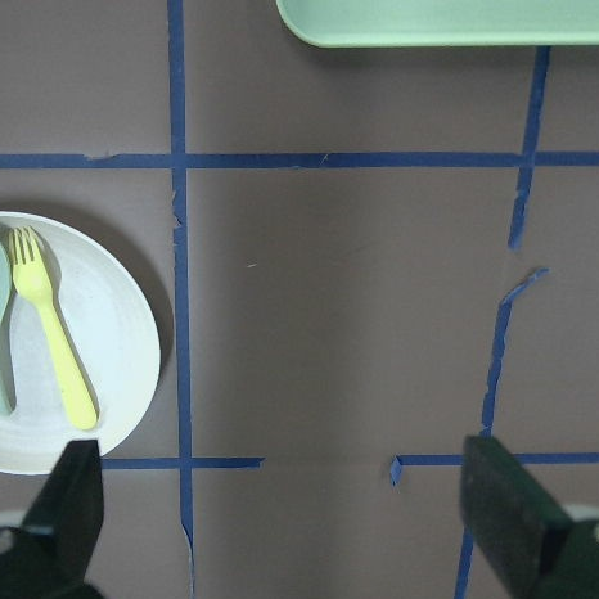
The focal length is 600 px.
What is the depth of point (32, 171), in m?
0.41
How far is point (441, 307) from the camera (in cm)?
44.4
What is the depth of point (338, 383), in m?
0.46
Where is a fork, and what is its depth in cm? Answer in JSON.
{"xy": [30, 277], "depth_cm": 40.9}
